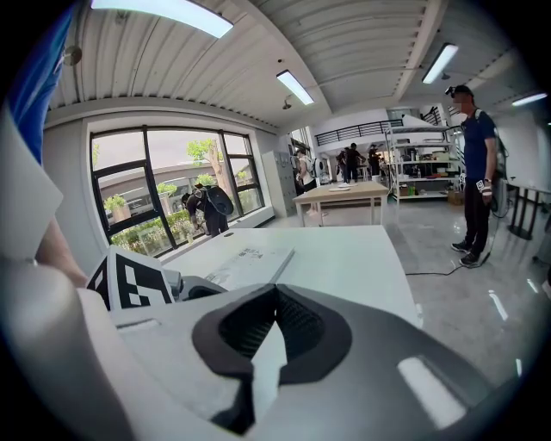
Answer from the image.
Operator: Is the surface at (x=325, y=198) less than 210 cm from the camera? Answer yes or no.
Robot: Yes.
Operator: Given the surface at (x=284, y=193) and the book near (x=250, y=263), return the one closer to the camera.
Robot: The book near (x=250, y=263).
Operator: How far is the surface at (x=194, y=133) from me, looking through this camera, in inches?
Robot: 84.7 in.
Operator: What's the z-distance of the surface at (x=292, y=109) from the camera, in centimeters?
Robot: 293.6 cm.
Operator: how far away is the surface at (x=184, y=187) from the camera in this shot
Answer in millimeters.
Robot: 2096 mm.
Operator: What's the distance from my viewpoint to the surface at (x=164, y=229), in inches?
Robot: 68.7 in.
